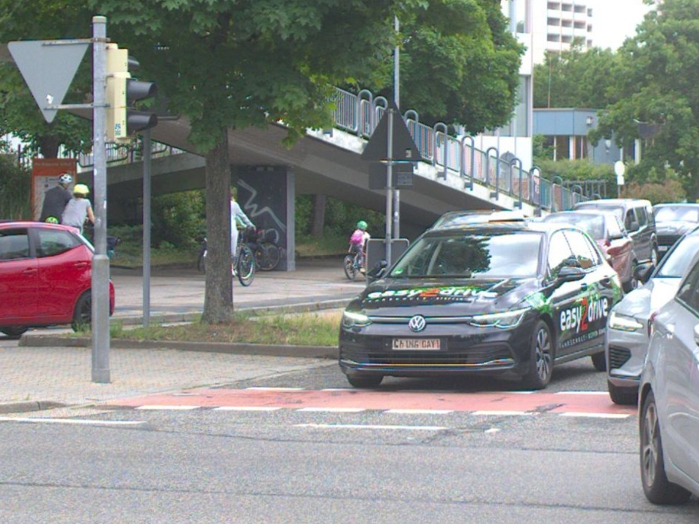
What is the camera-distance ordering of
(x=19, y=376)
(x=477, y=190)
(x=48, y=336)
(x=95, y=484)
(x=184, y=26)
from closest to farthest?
(x=95, y=484) → (x=19, y=376) → (x=184, y=26) → (x=48, y=336) → (x=477, y=190)

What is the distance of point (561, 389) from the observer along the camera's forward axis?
21722 millimetres

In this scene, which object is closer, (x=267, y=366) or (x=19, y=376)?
(x=19, y=376)

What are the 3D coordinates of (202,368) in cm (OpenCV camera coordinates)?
(-144, 104, 2453)

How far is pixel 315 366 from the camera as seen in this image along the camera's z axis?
2544cm

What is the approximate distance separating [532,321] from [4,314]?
10.1 metres

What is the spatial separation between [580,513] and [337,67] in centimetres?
1524

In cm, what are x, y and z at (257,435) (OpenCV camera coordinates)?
(-63, 118, 1712)

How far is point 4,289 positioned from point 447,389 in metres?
9.43

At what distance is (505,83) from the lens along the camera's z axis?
225 feet

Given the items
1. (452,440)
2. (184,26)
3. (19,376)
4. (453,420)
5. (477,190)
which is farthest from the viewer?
(477,190)

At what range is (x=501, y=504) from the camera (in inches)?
527

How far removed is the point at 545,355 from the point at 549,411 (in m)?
2.15

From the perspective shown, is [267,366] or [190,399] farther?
[267,366]

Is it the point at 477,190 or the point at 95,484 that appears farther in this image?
the point at 477,190

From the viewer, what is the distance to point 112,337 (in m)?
27.7

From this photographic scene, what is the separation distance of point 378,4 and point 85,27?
3.55 metres

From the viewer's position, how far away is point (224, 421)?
1868 cm

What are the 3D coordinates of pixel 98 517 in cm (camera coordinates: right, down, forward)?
(-127, 129, 1280)

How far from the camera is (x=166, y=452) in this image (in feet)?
52.5

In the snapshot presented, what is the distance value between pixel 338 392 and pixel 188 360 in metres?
4.33

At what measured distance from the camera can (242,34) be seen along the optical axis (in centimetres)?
2815

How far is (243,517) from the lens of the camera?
1282 centimetres
